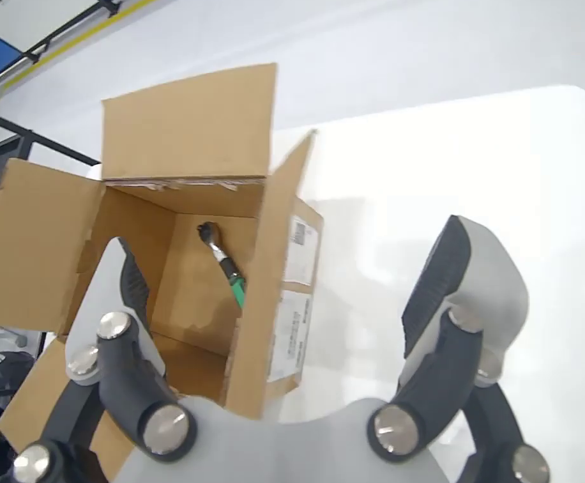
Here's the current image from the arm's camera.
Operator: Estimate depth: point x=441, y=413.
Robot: 71 mm, roughly.
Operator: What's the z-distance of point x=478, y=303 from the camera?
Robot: I'd say 83 mm.
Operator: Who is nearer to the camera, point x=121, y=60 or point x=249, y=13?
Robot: Point x=249, y=13 is closer to the camera.
